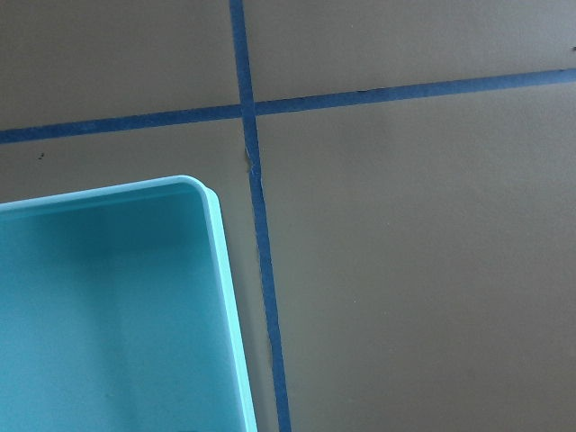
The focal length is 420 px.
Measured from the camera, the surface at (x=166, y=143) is 0.32 m away.
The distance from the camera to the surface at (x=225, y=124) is 0.32 m.
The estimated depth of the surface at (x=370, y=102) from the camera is 0.33 m.
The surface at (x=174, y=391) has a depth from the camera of 0.34 m.
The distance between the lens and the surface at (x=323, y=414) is 0.35 m.
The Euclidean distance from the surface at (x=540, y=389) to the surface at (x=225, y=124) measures 0.35 m.
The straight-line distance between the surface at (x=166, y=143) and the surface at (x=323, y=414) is 0.26 m.
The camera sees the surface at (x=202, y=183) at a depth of 0.33 m.
